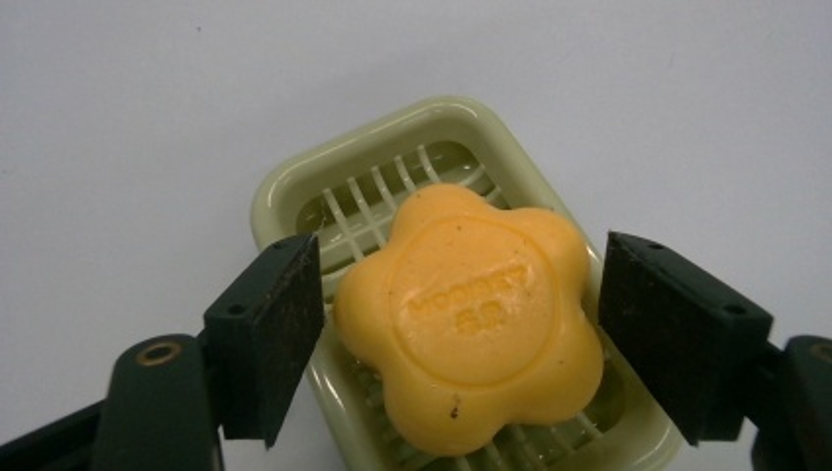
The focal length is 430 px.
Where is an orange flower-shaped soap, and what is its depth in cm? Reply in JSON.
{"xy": [460, 318], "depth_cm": 9.3}
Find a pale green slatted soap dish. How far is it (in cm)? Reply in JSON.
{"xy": [334, 193], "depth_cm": 14.2}
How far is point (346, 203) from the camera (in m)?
0.145
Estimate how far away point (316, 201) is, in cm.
14.1
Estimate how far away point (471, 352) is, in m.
0.091
